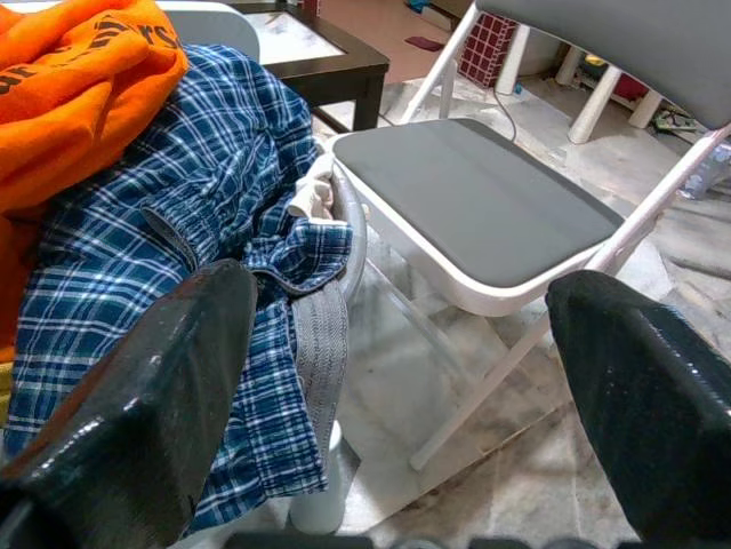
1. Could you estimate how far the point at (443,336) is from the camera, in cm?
Around 101.3 cm.
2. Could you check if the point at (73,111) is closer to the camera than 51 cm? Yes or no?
Yes.
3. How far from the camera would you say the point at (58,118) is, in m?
Around 0.208 m.
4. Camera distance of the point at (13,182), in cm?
Around 20.1 cm.
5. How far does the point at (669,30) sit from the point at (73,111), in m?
Around 0.705 m.
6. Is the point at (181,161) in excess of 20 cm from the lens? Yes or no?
Yes.
